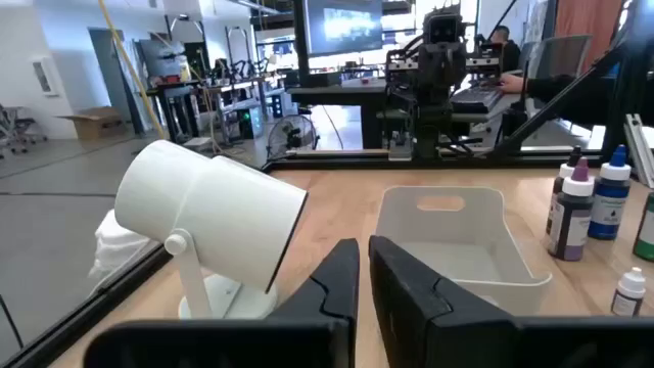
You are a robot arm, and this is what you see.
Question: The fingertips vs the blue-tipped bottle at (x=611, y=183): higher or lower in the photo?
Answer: Lower

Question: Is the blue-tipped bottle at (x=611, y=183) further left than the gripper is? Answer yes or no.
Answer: No

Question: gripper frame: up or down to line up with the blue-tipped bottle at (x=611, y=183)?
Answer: Down

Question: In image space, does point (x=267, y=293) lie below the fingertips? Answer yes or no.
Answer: Yes

